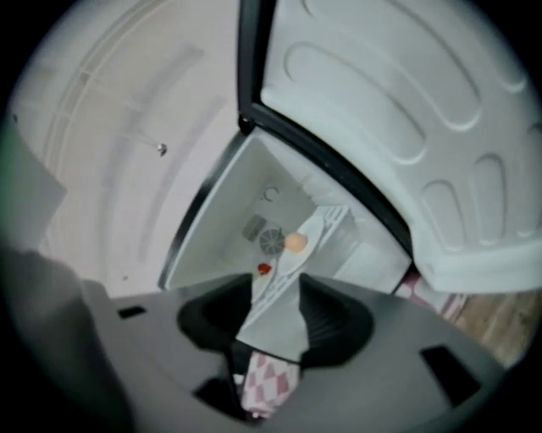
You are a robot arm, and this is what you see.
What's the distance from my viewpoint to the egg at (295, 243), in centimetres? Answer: 23.9
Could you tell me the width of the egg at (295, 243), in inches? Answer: 1.6
